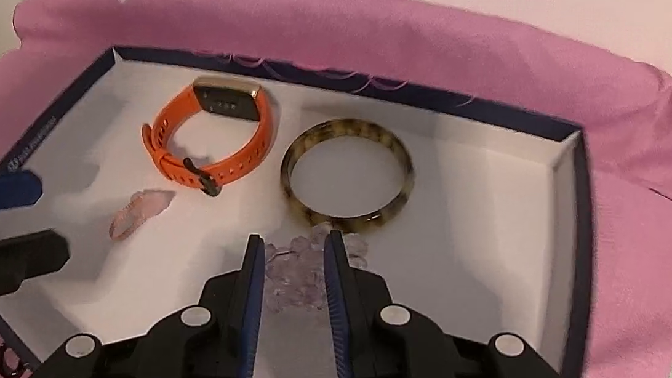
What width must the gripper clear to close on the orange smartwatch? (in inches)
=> 2.6
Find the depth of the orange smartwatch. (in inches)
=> 7.7
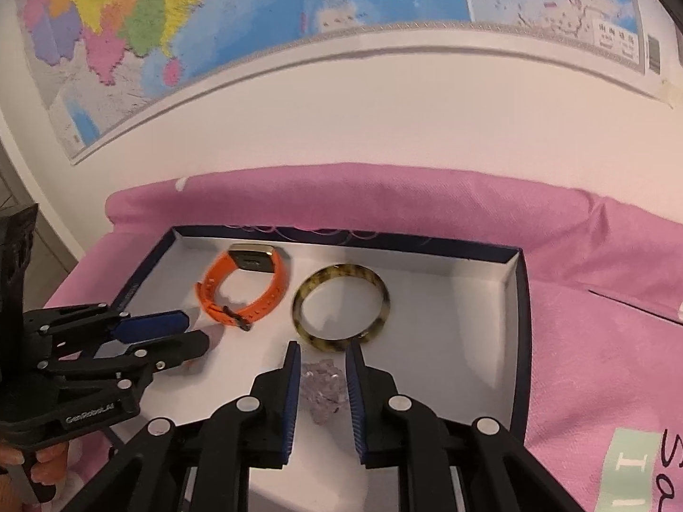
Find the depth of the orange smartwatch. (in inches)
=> 8.3
